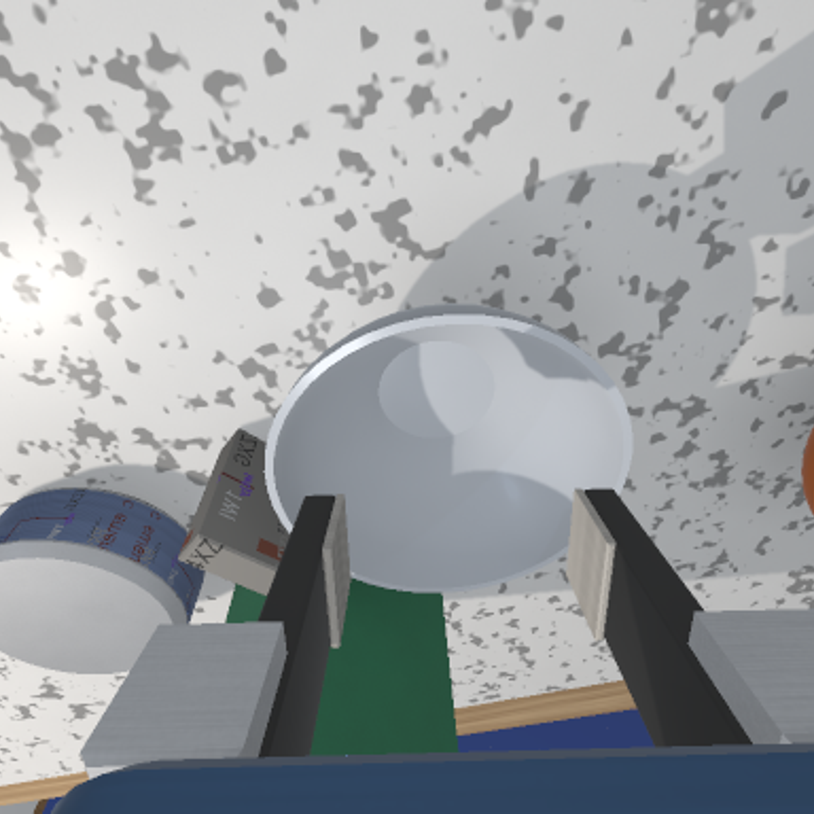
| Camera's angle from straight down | 35 deg |
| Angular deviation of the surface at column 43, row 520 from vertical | 0 deg |
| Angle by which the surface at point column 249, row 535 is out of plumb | 0 deg |
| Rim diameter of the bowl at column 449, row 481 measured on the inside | 4 in |
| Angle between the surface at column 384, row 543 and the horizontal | 67 deg |
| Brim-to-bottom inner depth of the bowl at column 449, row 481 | 2 in |
